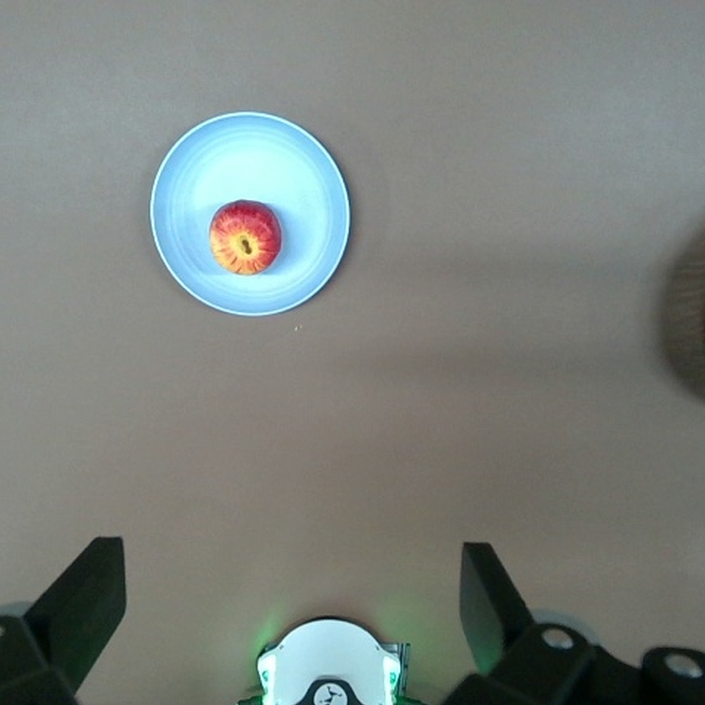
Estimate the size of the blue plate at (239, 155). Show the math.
Physical size: about 19.8 cm
Edges: (178, 142), (321, 285)
Size in the image = sqrt((321 - 178)^2 + (285 - 142)^2) = 202 px
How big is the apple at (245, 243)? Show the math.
Physical size: about 6.9 cm
Edges: (245, 200), (245, 274)
Size in the image = 274 - 200 = 74 px
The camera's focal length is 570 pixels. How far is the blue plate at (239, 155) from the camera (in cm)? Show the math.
Depth = focal length * physical size / size in the image = 570 * 19.8 / 202 = 55.9 cm
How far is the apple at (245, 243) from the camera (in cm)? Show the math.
Depth = focal length * physical size / size in the image = 570 * 6.9 / 74 = 53.1 cm
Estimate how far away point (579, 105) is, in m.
0.565
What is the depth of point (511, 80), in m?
0.558
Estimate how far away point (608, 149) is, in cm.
57.7
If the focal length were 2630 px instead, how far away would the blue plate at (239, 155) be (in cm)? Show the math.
Depth = focal length * physical size / size in the image = 2630 * 19.8 / 202 = 257.8 cm
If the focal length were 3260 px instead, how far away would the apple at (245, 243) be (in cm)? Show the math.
Depth = focal length * physical size / size in the image = 3260 * 6.9 / 74 = 304.0 cm
